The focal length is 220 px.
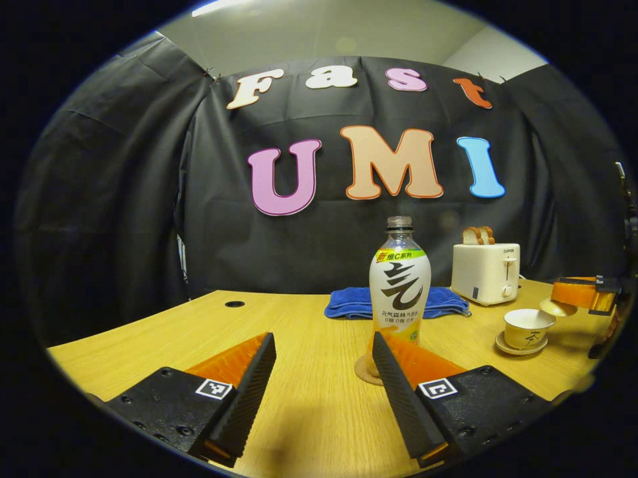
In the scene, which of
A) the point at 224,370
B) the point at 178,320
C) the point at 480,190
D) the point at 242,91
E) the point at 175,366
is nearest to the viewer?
the point at 224,370

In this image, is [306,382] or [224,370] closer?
[224,370]

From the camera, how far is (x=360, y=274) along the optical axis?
753mm

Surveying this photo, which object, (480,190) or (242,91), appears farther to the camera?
(242,91)

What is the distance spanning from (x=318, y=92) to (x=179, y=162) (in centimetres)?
73.8

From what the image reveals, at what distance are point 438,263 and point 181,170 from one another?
1.167m

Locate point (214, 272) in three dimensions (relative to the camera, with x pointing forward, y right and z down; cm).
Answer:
(77.6, -42.3, 15.0)

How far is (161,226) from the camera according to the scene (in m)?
0.681

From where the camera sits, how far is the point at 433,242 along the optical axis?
0.709 metres

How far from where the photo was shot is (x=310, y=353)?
0.906ft

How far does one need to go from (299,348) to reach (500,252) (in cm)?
49.6

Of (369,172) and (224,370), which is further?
(369,172)

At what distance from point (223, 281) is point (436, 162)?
3.284ft

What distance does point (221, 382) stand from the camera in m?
0.068

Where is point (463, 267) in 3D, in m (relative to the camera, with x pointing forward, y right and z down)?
(0.498, 0.407, 0.089)

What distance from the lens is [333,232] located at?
0.760 m

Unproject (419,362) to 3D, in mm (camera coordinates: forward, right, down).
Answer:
(92, 57, 80)

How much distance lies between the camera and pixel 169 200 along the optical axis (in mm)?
722

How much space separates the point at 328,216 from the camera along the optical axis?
761mm

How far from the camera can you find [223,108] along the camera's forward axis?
0.842 meters

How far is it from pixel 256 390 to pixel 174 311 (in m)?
0.501

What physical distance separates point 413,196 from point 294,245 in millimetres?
489

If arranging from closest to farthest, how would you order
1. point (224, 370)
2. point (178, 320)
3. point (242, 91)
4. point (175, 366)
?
1. point (224, 370)
2. point (175, 366)
3. point (178, 320)
4. point (242, 91)
